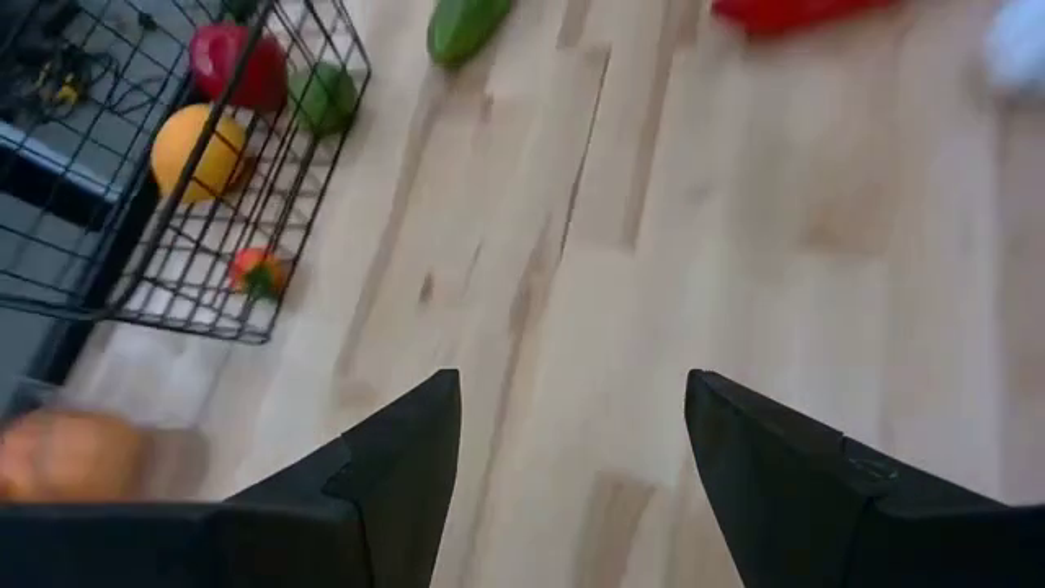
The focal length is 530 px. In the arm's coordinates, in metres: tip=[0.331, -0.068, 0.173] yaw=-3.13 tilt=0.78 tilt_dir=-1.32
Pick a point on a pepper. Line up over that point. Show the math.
Pepper: at (462, 38)
Going straight down, the gripper lands at: (630, 472)
Gap right in the picture ≈ -0.097 m
Gap up in the picture ≈ 0.307 m
Picture right, in the arm's axes = (cos(yaw), sin(yaw)) = (cos(-3.13), sin(-3.13)) = (-1.000, -0.012)
Picture up, in the arm's axes = (-sin(yaw), cos(yaw)) = (0.012, -1.000)
Move = gap right × picture right + gap up × picture up = -0.097 × (-1.000, -0.012) + 0.307 × (0.012, -1.000) = (0.101, -0.306) m
Goal = tip + move = (0.331, -0.068) + (0.101, -0.306) = (0.432, -0.374) m
Distance to move = √(0.101² + (-0.306)²) = 0.322 m
Lined up to begin with (within 0.02 m)? 0.322 ≥ 0.02, so no
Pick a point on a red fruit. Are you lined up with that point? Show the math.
Red fruit: at (255, 271)
Going straight down, the gripper lands at: (630, 472)
Gap right in the picture ≈ -0.239 m
Gap up in the picture ≈ 0.133 m
Picture right, in the arm's axes = (cos(yaw), sin(yaw)) = (cos(-3.13), sin(-3.13)) = (-1.000, -0.012)
Picture up, in the arm's axes = (-sin(yaw), cos(yaw)) = (0.012, -1.000)
Move = gap right × picture right + gap up × picture up = -0.239 × (-1.000, -0.012) + 0.133 × (0.012, -1.000) = (0.241, -0.130) m
Goal = tip + move = (0.331, -0.068) + (0.241, -0.130) = (0.572, -0.198) m
Distance to move = √(0.241² + (-0.130)²) = 0.274 m
Lined up (within 0.02 m)? 0.274 ≥ 0.02, so no
